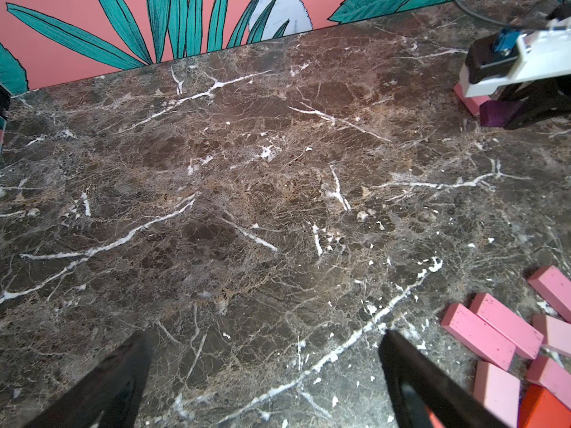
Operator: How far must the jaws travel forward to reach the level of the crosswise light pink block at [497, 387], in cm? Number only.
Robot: 7.2
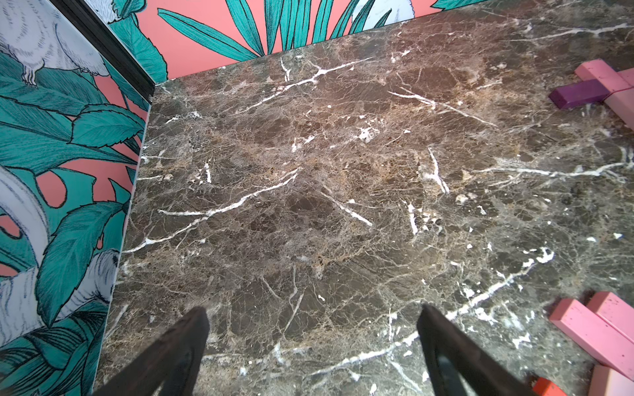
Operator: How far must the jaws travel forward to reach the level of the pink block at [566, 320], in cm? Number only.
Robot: 7.9
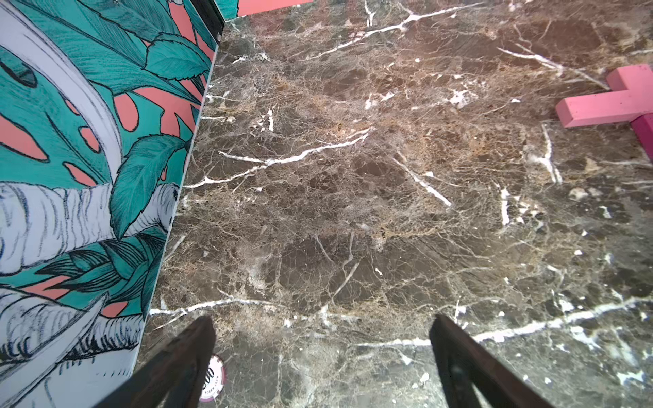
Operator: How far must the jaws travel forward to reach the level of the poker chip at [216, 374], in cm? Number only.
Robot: 7.8
